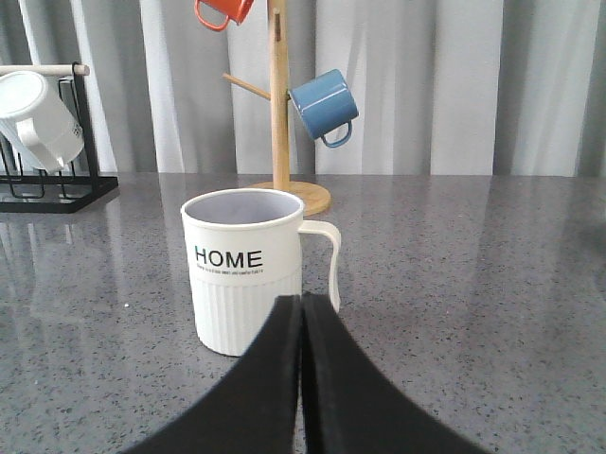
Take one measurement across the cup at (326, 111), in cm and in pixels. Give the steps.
Physical span ≈ 6.5 cm
Edges: (304, 122), (353, 99)
Span in pixels = sqrt((353 - 304)^2 + (122 - 99)^2) = 54 px
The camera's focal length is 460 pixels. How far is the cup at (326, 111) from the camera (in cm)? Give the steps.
Depth = focal length * physical span / span in pixels = 460 * 6.5 / 54 = 55.4 cm
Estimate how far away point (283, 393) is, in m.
0.072
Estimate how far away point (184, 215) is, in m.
0.293
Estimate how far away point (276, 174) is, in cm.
60.7
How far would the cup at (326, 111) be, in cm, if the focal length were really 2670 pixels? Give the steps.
Depth = focal length * physical span / span in pixels = 2670 * 6.5 / 54 = 321.4 cm
